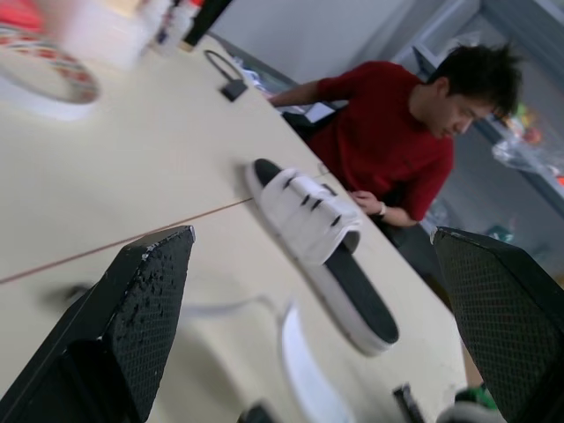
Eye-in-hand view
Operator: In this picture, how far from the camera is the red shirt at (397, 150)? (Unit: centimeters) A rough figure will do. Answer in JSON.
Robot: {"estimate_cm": 96}
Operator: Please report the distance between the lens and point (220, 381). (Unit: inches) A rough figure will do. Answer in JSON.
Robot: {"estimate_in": 8}
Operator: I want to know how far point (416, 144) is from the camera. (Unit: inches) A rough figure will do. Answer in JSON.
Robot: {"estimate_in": 37}
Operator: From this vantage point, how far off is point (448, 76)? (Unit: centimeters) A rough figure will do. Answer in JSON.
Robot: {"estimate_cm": 88}
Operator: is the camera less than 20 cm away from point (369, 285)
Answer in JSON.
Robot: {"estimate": false}
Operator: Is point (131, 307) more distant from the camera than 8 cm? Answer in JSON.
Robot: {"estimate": false}
